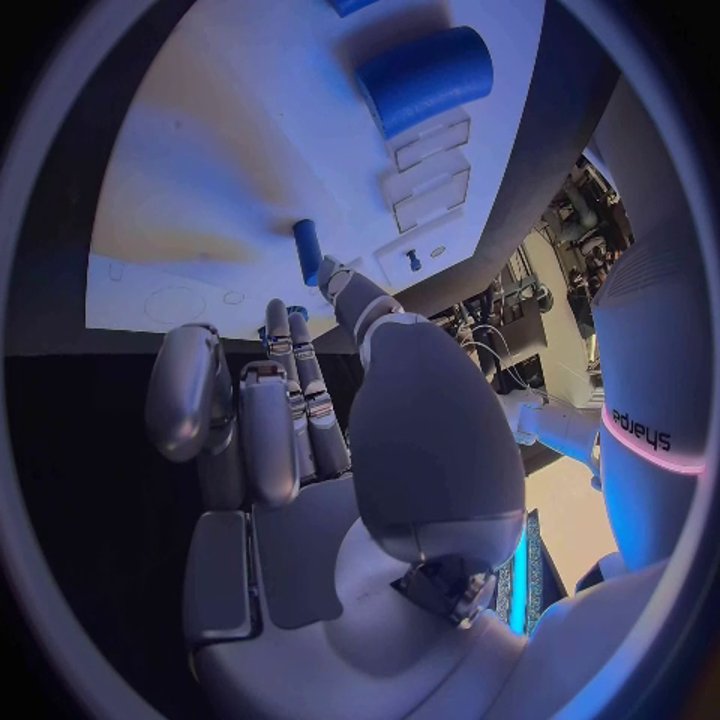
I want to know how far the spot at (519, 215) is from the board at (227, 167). Roughly 380 millimetres.
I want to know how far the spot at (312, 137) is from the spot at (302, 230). Roughly 52 millimetres.
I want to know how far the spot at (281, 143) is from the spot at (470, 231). Roughly 261 millimetres.
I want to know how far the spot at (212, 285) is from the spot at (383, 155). Roughly 161 millimetres.
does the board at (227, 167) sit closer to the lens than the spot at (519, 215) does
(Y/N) Y.
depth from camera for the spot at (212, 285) Roughly 147 millimetres.
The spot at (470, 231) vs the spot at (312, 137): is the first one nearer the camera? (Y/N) N.
